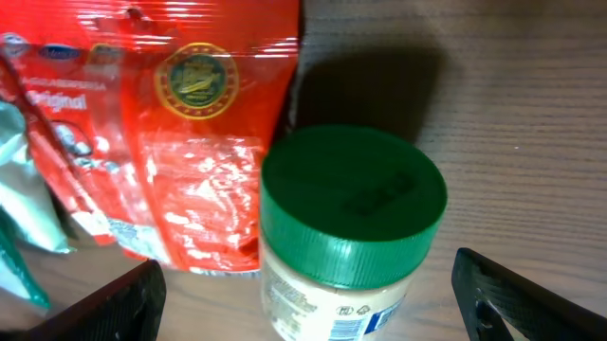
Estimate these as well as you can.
**Question:** how far ahead of the gripper tips is the green-lidded Knorr jar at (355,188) along its axis
(in inches)
**Answer:** 0.8

**Question:** For this frame, decide whether the end effector is aligned with the green-lidded Knorr jar to within 1.7 in. Yes or no?
**Answer:** Yes.

